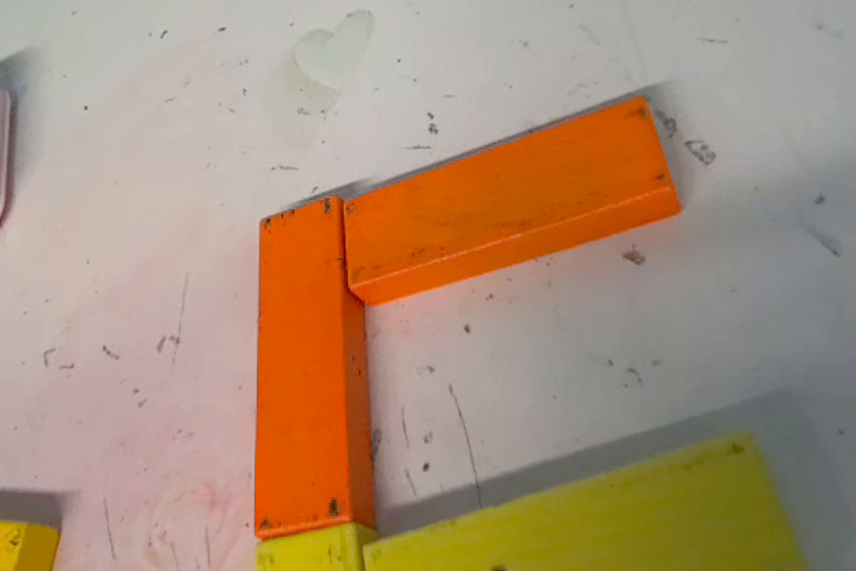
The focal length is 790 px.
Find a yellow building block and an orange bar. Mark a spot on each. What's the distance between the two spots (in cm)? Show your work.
Yellow building block: at (651, 546), depth ≈ 16.0 cm
Orange bar: at (565, 185), depth ≈ 20.8 cm
Difference in the image plane ≈ 6.7 cm
Depth difference = 20.8 - 16.0 = 4.8 cm
Straight-line distance = sqrt(difference in the image plane^2 + depth difference^2) = sqrt(6.7^2 + 4.8^2) = 8.2 cm
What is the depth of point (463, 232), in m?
0.215
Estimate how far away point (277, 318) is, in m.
0.231
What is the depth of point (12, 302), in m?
0.316
